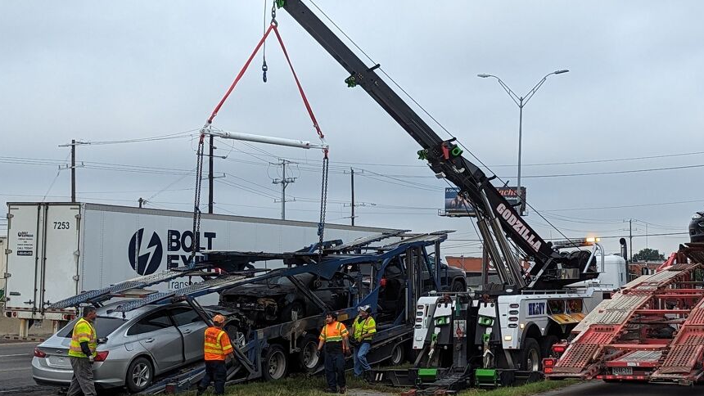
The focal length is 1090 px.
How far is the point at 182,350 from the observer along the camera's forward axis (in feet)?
58.9

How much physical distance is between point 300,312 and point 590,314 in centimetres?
616

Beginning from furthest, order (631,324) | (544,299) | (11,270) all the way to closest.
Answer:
(11,270) > (544,299) > (631,324)

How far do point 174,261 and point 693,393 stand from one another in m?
15.8

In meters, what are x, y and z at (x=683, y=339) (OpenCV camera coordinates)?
(4.62, 1.99, 14.74)

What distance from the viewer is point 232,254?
19.2m

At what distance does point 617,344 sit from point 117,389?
297 inches

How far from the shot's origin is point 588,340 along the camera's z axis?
1516 centimetres

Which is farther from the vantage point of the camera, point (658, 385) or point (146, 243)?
point (146, 243)

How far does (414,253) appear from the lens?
21242 mm

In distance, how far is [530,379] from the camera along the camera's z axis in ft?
58.2

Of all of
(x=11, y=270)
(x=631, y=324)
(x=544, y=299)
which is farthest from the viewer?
(x=11, y=270)

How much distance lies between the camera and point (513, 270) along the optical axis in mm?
21634

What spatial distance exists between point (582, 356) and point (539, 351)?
3.63m

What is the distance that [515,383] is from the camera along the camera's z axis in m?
17.3

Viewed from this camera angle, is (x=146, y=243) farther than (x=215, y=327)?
Yes

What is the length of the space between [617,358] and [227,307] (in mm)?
7312

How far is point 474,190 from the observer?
21.4 meters

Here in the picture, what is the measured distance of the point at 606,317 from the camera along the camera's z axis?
15.9m

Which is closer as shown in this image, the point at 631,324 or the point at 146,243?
the point at 631,324

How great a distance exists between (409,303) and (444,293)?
1.81 metres

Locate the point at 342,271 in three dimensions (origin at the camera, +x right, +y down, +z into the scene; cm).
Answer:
(-14, 139, 2088)

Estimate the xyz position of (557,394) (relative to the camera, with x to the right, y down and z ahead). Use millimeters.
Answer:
(2929, 2814, 15291)
